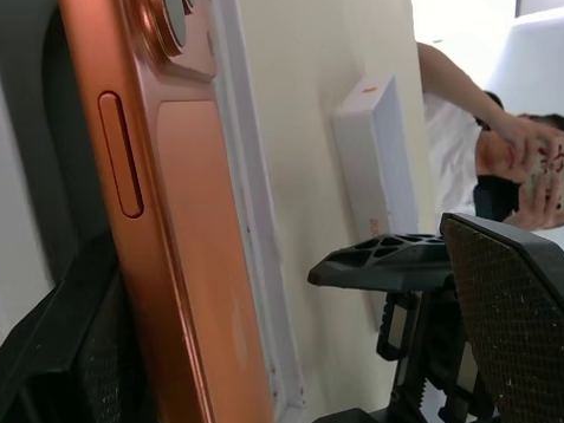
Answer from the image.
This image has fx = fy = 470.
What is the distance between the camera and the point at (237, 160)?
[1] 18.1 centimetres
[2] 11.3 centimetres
[1] 18.1 centimetres
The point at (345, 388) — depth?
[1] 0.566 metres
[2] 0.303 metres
[2] 0.303 metres
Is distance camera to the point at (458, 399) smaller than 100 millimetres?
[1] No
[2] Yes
[1] No
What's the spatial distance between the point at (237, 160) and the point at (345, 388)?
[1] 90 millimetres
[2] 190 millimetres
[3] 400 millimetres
[2] 190 millimetres
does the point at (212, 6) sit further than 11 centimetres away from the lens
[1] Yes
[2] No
[1] Yes
